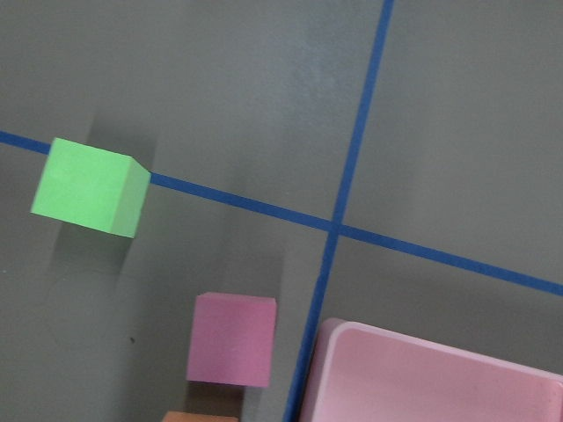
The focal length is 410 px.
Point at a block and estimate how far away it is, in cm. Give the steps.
Position in the image: (92, 188)
Opposite edges: (43, 174), (143, 200)
Size in the image = √((143 - 43)² + (200 - 174)²) = 103 px
Actual size ≈ 8.3 cm
Depth = focal length × actual size / size in the image = 410 × 8.3 / 103 = 33.0 cm
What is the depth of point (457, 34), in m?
0.418
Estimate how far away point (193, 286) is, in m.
0.372
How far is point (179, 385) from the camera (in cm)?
36.2
